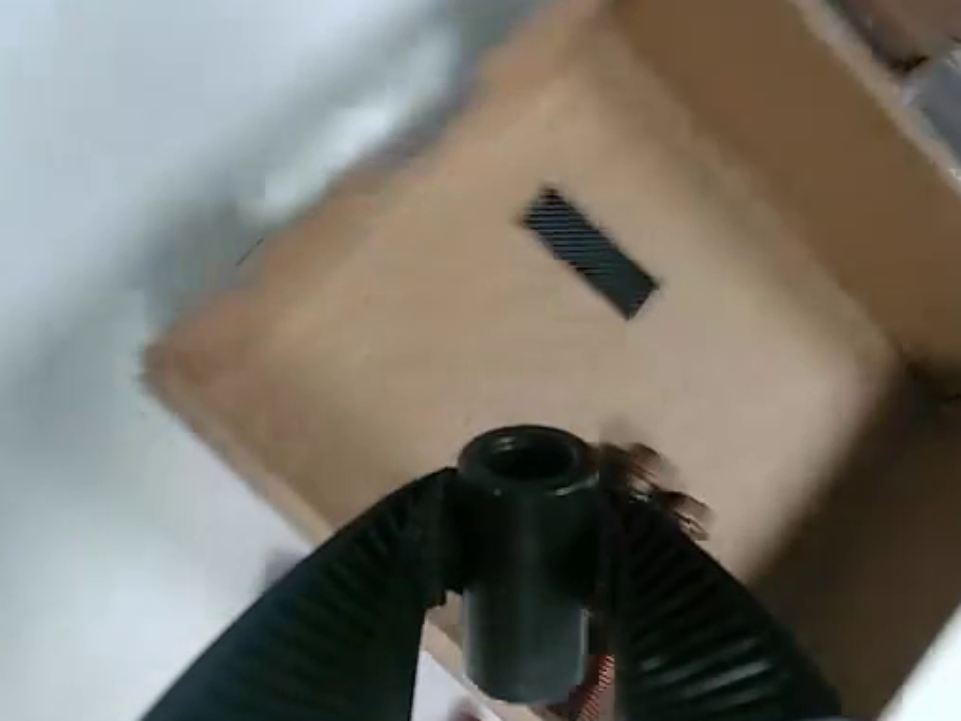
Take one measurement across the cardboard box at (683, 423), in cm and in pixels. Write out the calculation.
True size ~ 19.8 cm
Endpoints: (441, 138), (903, 681)
Size in the image = sqrt((903 - 441)**2 + (681 - 138)**2) = 713 px
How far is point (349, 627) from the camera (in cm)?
9.9
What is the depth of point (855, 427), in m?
0.29
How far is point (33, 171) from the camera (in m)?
0.24
